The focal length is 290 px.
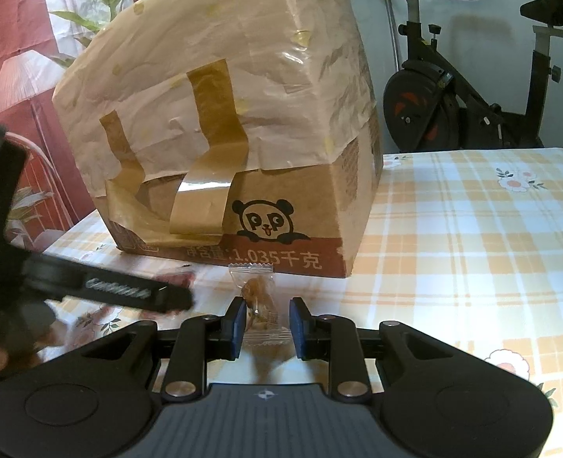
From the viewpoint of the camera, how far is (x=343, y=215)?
0.568 ft

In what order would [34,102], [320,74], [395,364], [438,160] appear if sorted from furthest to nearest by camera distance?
1. [34,102]
2. [438,160]
3. [320,74]
4. [395,364]

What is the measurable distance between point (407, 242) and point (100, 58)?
274mm

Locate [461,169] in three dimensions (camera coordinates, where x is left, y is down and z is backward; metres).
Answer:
(-0.211, -0.069, -0.291)

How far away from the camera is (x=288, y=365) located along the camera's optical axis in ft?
0.49

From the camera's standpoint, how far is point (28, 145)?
1.374 feet

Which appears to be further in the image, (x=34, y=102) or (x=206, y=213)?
(x=34, y=102)

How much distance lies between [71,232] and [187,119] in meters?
0.47

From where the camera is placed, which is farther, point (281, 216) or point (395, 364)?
point (281, 216)

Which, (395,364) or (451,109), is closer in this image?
(395,364)

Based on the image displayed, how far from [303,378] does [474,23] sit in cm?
141.8

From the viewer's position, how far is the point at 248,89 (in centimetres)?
14.3

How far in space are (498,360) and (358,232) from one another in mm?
135

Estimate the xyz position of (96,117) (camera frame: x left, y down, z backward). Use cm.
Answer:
(15.8, -9.7, -20.1)

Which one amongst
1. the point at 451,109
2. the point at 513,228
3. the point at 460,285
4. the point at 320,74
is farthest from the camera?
the point at 451,109

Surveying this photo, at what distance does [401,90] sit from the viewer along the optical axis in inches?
44.61

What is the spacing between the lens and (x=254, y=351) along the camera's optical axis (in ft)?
0.51

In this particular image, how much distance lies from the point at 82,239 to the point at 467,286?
20.61 inches

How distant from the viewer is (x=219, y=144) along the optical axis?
0.17 meters

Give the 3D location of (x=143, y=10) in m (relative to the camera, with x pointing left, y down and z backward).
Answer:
(0.082, -0.134, -0.126)

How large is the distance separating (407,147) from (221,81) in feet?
4.32

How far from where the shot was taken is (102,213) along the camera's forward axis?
11.55 inches

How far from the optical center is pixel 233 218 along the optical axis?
0.670 feet
